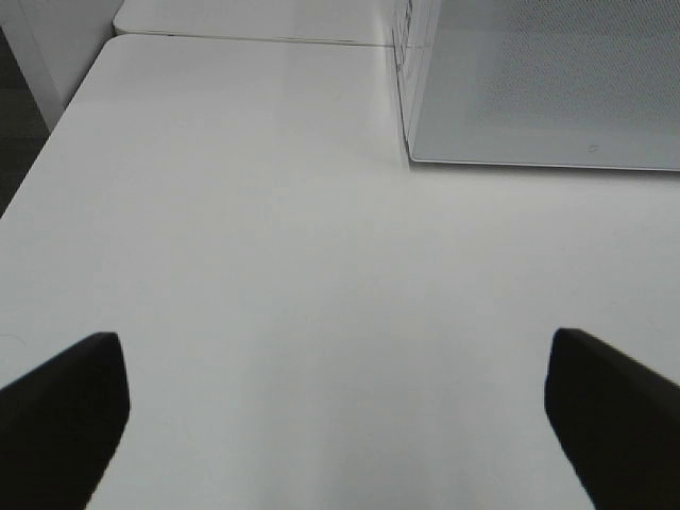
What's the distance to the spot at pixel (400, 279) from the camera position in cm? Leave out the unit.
43.9
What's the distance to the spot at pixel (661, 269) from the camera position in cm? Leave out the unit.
45.2
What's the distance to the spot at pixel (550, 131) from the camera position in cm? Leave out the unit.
49.5
